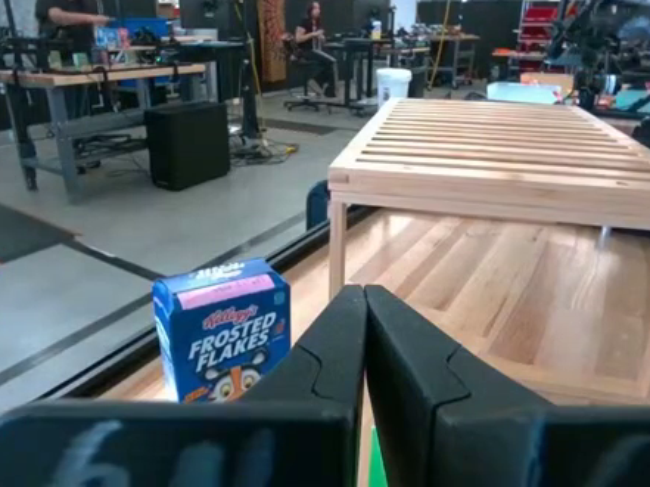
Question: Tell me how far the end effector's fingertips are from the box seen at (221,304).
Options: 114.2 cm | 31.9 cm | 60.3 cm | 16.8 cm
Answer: 16.8 cm

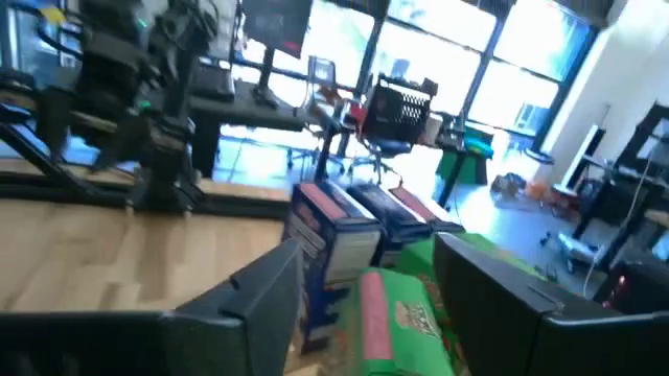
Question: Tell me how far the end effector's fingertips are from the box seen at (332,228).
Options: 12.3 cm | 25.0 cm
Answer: 12.3 cm

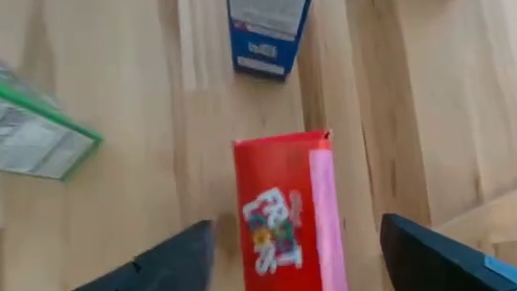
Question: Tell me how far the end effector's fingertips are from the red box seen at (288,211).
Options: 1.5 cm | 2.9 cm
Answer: 1.5 cm

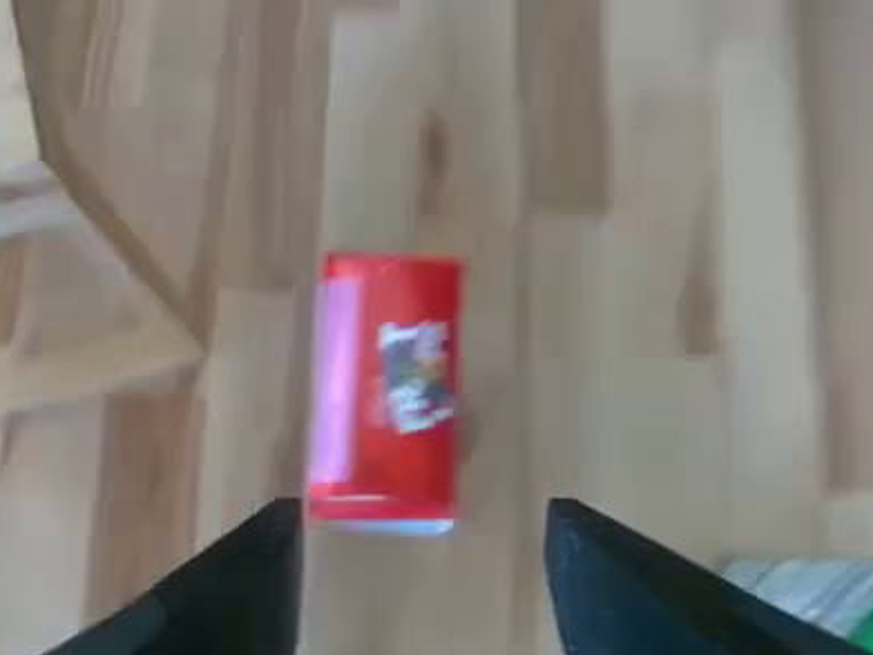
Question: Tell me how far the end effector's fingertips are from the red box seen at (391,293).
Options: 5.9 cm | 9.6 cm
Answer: 9.6 cm

